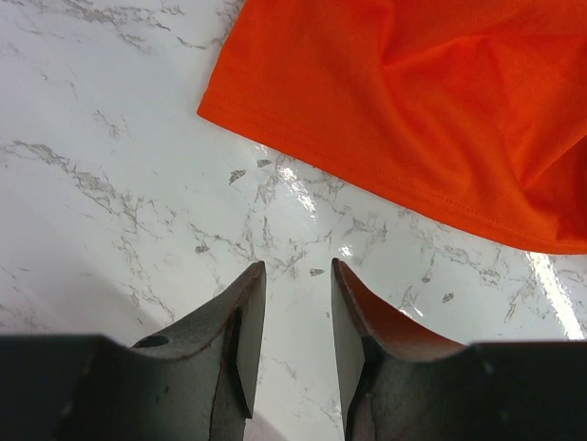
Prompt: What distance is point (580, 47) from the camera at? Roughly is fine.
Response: 21cm

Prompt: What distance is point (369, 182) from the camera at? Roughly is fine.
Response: 24cm

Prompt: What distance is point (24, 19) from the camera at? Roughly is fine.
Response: 21cm

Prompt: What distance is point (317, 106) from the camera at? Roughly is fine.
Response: 22cm

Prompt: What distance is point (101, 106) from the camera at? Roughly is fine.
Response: 23cm

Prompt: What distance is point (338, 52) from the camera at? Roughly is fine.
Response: 20cm

